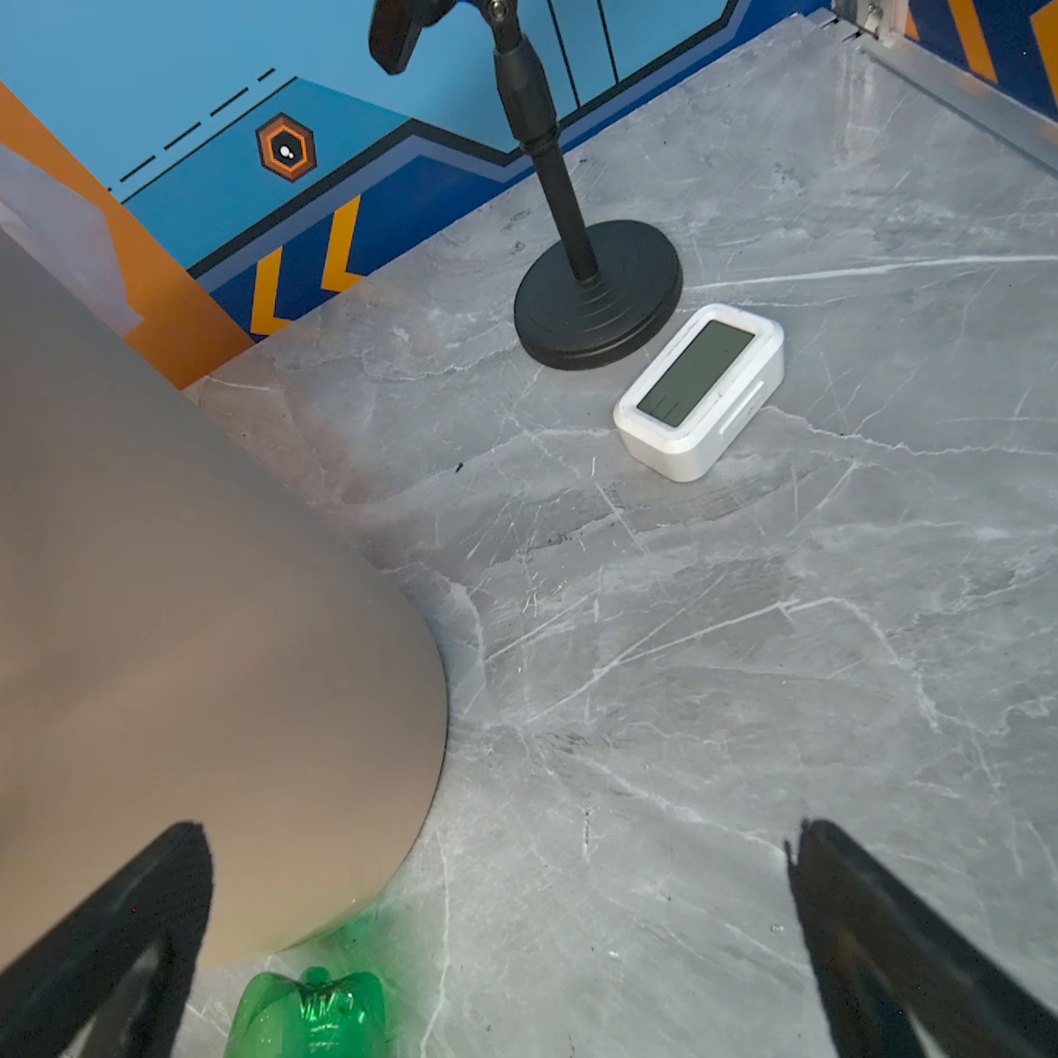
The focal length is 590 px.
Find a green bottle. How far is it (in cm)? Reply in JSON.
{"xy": [316, 1016], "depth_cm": 23.4}
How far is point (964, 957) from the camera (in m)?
0.065
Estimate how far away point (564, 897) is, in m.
0.255
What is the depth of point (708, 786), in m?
0.252
